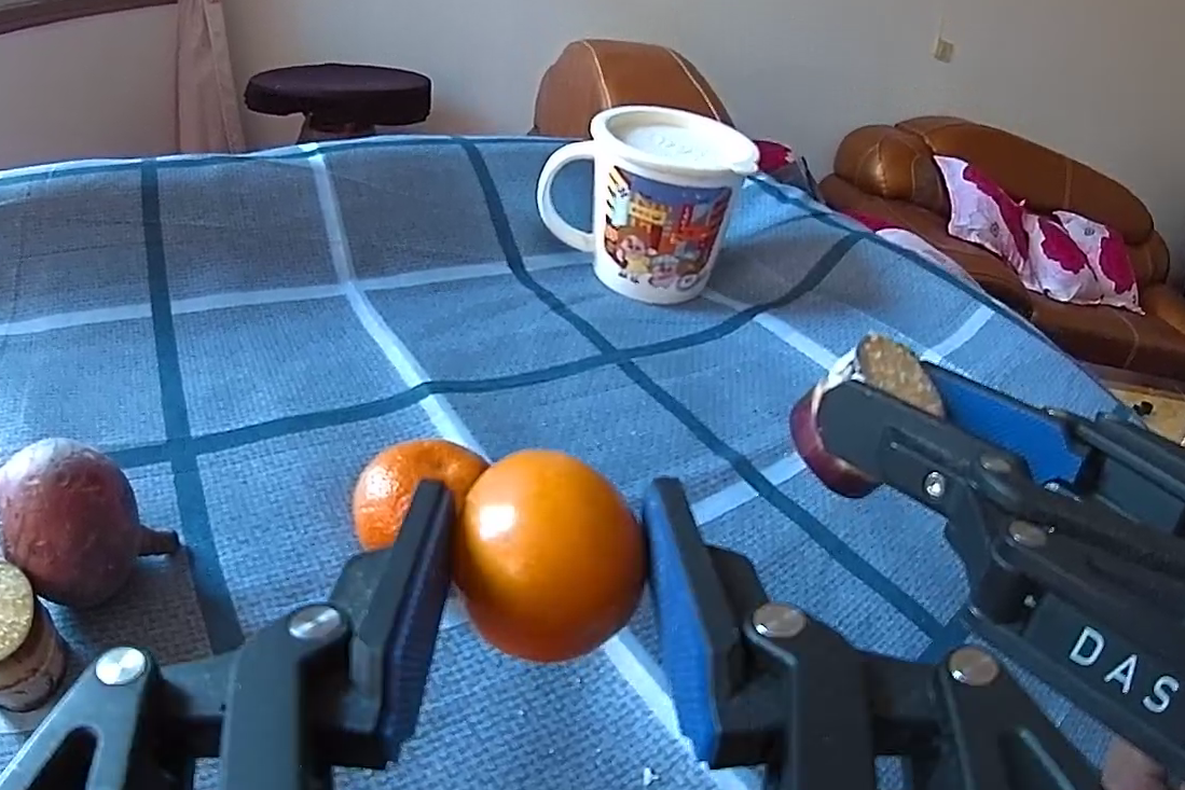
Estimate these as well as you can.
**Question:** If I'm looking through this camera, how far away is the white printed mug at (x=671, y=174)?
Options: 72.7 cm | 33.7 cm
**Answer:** 33.7 cm

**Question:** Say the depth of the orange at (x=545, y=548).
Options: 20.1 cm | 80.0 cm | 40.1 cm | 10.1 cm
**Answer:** 10.1 cm

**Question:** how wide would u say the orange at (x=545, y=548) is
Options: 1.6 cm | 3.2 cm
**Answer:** 3.2 cm

